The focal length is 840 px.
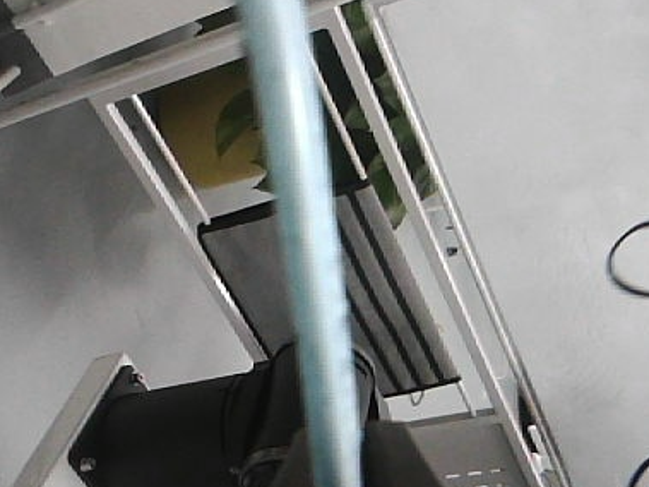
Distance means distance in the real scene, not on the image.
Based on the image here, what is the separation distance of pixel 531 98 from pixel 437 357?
0.43 meters

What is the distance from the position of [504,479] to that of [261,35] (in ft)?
4.64

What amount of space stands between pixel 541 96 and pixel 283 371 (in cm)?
69.0

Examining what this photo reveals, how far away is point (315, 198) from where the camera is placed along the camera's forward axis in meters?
0.07

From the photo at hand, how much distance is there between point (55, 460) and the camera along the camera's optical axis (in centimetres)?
45.6

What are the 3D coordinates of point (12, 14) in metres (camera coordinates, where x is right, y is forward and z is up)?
(-0.516, 1.445, 0.379)

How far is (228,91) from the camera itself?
187.4 cm

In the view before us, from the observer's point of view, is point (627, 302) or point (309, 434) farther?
point (627, 302)

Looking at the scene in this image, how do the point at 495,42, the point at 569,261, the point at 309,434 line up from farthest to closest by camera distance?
the point at 569,261
the point at 495,42
the point at 309,434

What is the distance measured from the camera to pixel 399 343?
50.00 inches

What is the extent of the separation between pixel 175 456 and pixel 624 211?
801 mm

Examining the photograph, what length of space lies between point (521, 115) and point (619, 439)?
22.55 inches

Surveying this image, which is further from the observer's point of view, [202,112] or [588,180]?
[202,112]

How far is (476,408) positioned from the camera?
1348 millimetres

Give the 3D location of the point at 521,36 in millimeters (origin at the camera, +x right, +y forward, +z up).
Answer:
(233, 1003, 244)

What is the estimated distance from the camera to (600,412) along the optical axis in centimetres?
128.6

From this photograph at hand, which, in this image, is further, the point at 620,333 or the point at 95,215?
the point at 95,215

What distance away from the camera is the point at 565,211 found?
1.11 m

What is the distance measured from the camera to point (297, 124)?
74 mm

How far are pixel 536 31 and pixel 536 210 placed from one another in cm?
24.3

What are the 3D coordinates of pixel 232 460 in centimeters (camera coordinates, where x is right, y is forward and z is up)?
(-4.9, 45.2, -11.6)

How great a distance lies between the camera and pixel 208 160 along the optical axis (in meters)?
1.90

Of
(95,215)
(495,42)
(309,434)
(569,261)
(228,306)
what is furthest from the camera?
(95,215)
